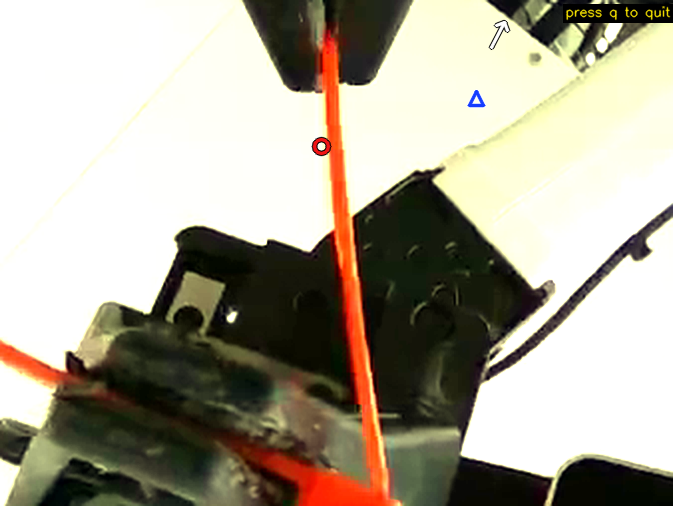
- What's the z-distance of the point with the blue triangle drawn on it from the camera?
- 87.5 centimetres
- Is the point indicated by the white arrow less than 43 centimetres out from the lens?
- no
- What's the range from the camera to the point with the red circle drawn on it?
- 87.1 centimetres
